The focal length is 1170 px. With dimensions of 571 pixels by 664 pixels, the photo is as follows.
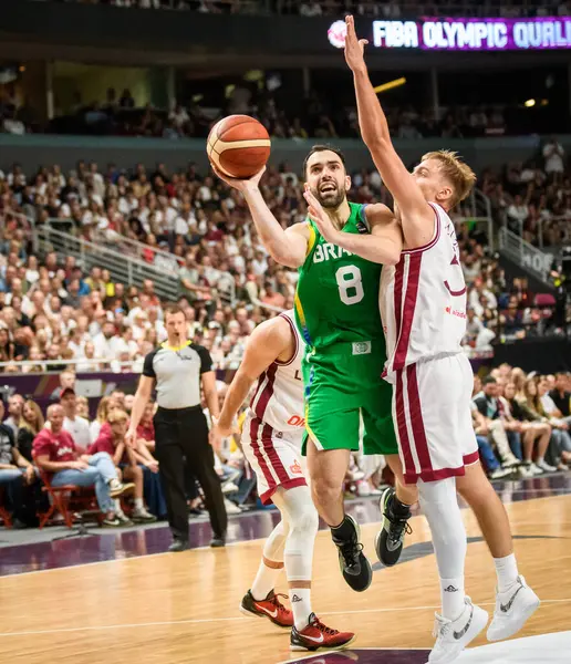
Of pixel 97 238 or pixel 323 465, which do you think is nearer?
pixel 323 465

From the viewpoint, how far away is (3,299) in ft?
51.3

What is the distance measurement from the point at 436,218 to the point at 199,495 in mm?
7936

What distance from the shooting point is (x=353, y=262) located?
5488 mm

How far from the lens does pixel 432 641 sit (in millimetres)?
5598

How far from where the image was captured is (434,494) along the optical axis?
16.5 feet

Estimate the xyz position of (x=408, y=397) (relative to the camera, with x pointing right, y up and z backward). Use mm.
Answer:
(534, -285, -5082)

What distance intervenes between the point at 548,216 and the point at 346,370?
22.2 metres

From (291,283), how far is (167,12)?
7.75 metres

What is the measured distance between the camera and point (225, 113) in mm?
27734

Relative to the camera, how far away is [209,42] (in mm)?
24984

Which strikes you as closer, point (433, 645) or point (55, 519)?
point (433, 645)

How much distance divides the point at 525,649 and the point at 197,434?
560cm

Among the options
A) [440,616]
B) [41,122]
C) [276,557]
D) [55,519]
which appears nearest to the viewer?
[440,616]

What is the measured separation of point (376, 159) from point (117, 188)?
16910mm

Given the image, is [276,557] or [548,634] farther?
[276,557]

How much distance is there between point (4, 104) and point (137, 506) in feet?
46.7

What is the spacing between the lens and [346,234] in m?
5.10

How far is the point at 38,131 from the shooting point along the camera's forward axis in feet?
79.4

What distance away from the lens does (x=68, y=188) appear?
21.0 metres

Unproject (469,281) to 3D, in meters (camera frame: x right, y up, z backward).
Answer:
(3.58, 0.98, -22.84)

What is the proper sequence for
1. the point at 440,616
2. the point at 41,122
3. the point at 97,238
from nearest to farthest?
the point at 440,616, the point at 97,238, the point at 41,122

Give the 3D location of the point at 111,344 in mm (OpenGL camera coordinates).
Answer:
(-2304, -168, -15523)
